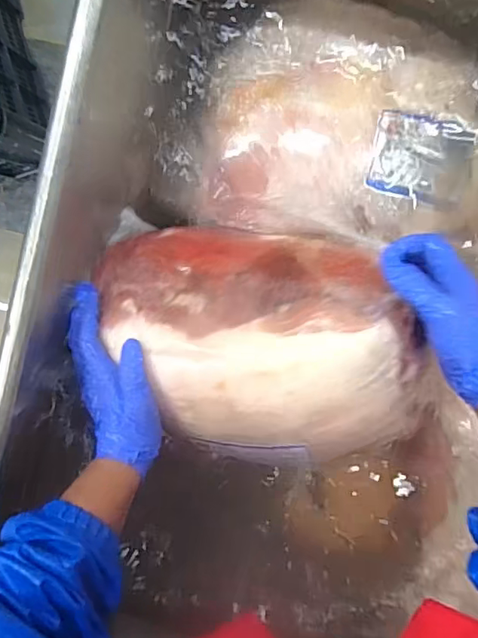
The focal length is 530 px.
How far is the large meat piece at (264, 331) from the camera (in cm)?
43.8
